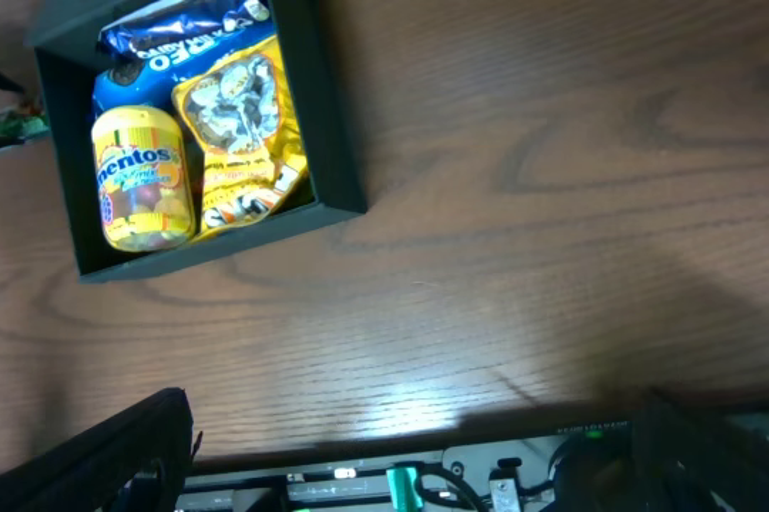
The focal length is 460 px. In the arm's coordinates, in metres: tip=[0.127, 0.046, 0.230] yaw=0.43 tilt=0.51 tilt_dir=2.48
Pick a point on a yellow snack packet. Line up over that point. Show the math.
Yellow snack packet: at (234, 101)
Where the gripper would land: (493, 308)
Offset right in the picture ≈ -0.173 m
Offset up in the picture ≈ 0.144 m
Picture right, in the arm's axes = (cos(yaw), sin(yaw)) = (cos(0.43), sin(0.43)) = (0.909, 0.417)
Picture up, in the arm's axes = (-sin(yaw), cos(yaw)) = (-0.417, 0.909)
Move = offset right × picture right + offset up × picture up = -0.173 × (0.909, 0.417) + 0.144 × (-0.417, 0.909) = (-0.217, 0.059) m
New position = tip + move = (0.127, 0.046) + (-0.217, 0.059) = (-0.090, 0.105) m
Length of the move = √((-0.217)² + 0.059²) = 0.225 m
Lined up before the move (within 0.02 m)? 0.225 ≥ 0.02, so no
